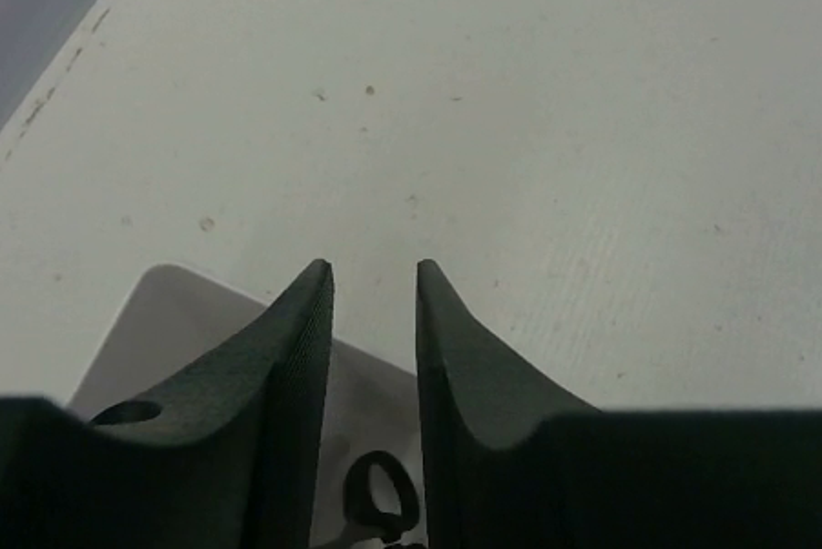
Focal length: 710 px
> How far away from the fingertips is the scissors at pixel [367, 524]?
Measured from the fingertips, the scissors at pixel [367, 524] is 14.8cm away.
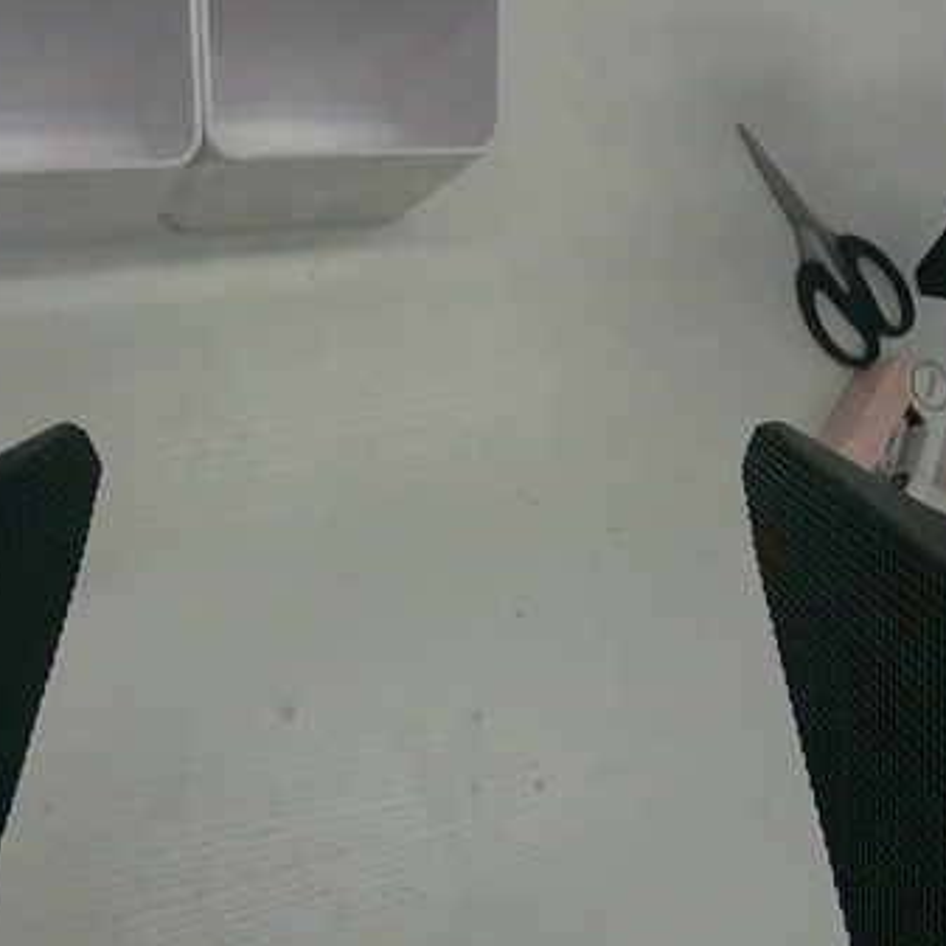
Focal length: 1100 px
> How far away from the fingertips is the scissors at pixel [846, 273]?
Measured from the fingertips, the scissors at pixel [846, 273] is 37.8cm away.
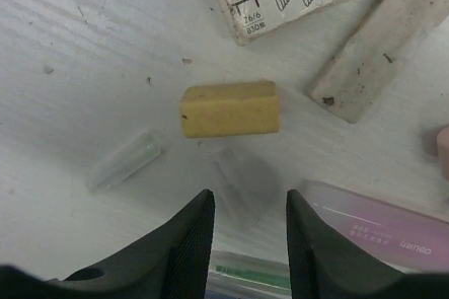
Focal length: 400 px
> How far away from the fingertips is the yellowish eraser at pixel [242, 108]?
Measured from the fingertips, the yellowish eraser at pixel [242, 108] is 4.4cm away.
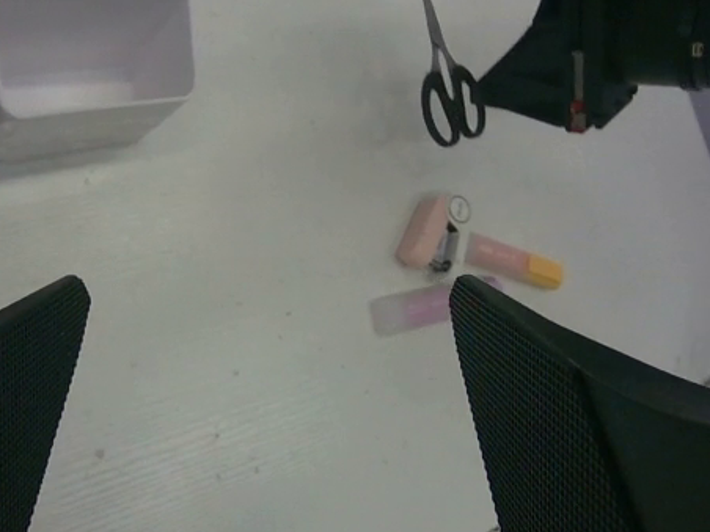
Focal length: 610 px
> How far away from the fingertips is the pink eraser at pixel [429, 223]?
Measured from the fingertips, the pink eraser at pixel [429, 223] is 30.4cm away.
